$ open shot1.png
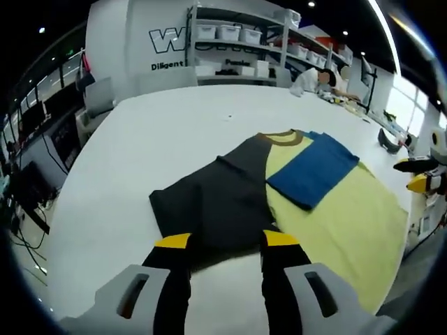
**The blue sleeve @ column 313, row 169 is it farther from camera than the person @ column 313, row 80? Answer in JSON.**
{"answer": false}

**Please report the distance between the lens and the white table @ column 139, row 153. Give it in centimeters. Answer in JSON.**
{"answer_cm": 27.3}

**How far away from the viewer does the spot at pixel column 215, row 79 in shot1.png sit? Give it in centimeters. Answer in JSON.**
{"answer_cm": 210.6}

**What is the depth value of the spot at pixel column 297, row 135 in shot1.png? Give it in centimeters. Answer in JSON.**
{"answer_cm": 35.9}

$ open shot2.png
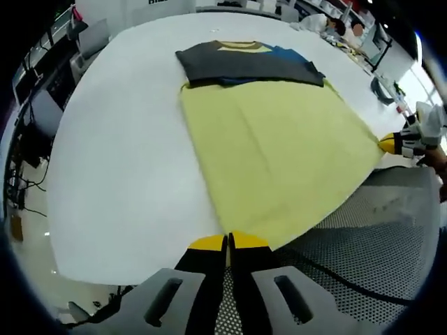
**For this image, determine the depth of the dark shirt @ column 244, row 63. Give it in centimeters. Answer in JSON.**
{"answer_cm": 24.0}

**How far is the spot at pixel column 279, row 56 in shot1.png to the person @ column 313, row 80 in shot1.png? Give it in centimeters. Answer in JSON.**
{"answer_cm": 143.6}

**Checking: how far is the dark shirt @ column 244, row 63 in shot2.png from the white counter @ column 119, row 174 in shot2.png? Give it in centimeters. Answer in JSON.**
{"answer_cm": 28.8}

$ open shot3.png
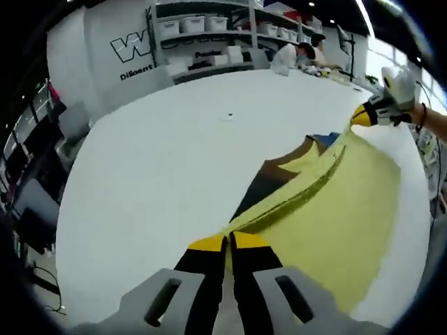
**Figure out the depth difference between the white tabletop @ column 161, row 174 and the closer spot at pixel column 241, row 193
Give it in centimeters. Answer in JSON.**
{"answer_cm": 5.2}

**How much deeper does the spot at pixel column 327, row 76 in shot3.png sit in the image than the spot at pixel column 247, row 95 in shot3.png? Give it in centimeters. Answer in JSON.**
{"answer_cm": 8.1}

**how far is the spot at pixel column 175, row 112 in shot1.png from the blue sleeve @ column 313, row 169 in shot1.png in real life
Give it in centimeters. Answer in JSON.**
{"answer_cm": 44.3}

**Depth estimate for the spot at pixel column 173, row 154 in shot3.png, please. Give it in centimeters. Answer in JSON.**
{"answer_cm": 25.8}

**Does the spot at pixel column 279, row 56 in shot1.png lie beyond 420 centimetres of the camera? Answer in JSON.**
{"answer": false}

